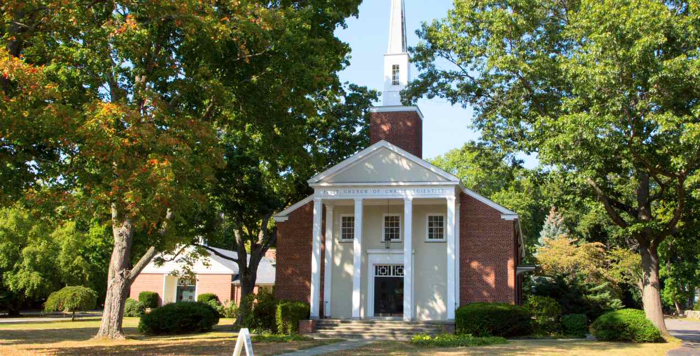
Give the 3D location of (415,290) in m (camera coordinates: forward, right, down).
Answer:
(27.91, 3.00, 5.20)

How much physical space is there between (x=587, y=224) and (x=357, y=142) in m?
31.5

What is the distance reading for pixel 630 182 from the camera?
32.4 m

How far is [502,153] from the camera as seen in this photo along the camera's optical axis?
2758 centimetres

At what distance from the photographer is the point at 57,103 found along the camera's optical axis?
14.3 m

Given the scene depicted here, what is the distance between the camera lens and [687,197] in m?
23.9

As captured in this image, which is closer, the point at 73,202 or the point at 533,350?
the point at 73,202

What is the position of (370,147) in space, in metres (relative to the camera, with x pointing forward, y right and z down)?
(28.02, 0.93, -1.40)

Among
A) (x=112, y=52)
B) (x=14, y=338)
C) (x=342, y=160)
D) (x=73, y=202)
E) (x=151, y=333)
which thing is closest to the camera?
(x=73, y=202)

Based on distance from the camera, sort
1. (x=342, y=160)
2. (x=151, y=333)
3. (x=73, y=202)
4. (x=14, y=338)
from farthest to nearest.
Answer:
(x=342, y=160), (x=151, y=333), (x=14, y=338), (x=73, y=202)

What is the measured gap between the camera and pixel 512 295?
2606 centimetres

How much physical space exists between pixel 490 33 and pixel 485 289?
11021mm

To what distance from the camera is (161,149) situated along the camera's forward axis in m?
15.3

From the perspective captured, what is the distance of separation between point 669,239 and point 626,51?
12822 millimetres

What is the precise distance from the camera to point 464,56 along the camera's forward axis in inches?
1047

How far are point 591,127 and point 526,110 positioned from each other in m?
5.69

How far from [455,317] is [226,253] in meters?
31.6

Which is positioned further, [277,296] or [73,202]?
[277,296]

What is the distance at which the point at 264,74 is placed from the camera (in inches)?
819

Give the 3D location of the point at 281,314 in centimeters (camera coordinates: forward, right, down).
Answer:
(2581, -290, 582)

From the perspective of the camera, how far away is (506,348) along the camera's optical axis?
19.6 m

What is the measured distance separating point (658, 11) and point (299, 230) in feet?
57.2

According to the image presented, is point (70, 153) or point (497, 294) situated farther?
point (497, 294)
